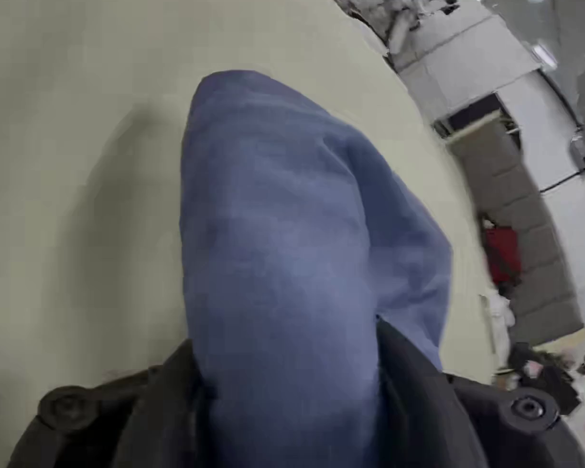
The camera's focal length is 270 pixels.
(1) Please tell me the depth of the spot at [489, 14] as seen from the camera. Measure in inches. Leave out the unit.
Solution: 76.6
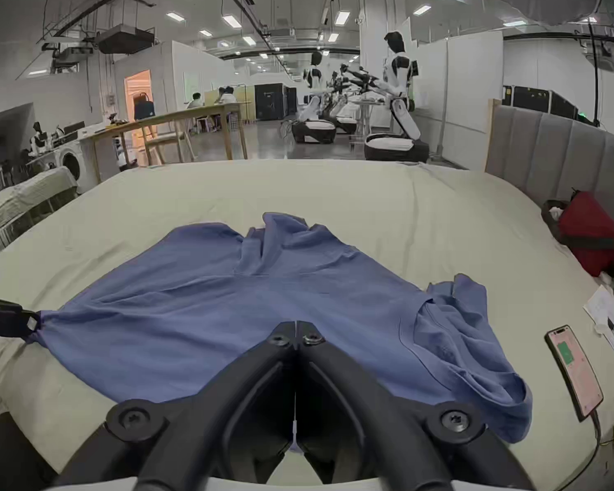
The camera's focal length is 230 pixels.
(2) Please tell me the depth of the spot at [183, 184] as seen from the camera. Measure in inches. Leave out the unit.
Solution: 29.6
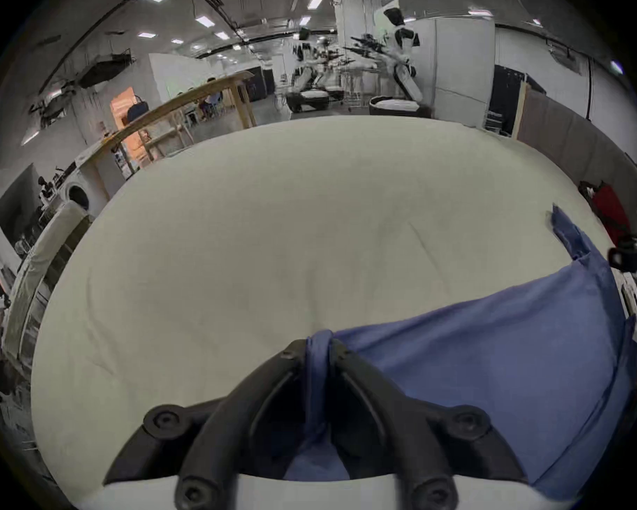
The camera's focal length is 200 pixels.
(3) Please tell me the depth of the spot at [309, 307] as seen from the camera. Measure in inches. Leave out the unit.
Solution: 6.7
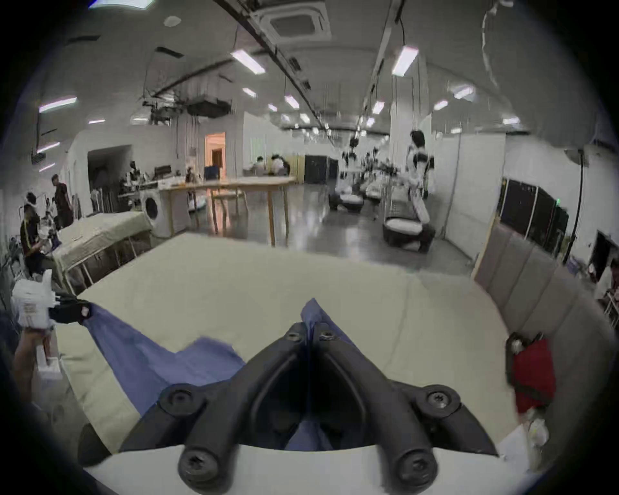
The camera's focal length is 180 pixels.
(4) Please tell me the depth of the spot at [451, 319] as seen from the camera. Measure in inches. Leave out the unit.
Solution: 22.7
